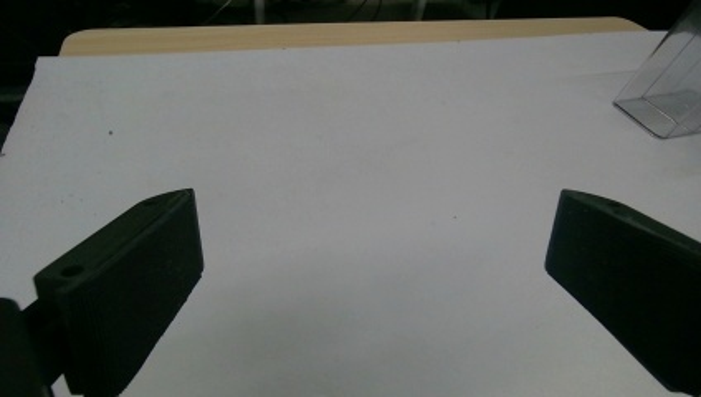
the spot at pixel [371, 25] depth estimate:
45.8 cm
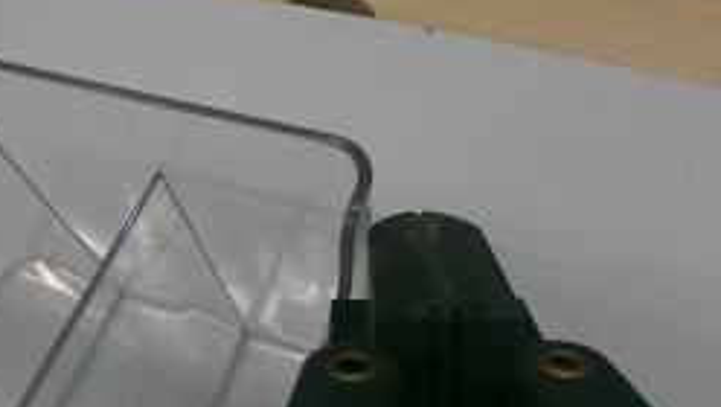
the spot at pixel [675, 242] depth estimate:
19.6 cm
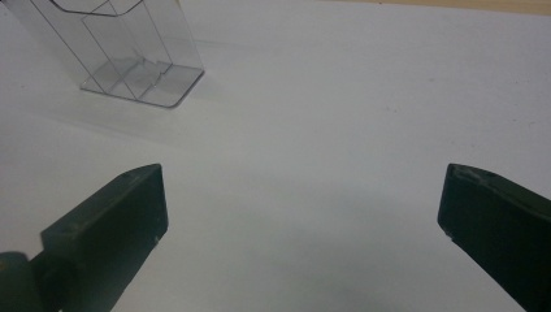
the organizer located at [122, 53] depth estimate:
21.4 cm
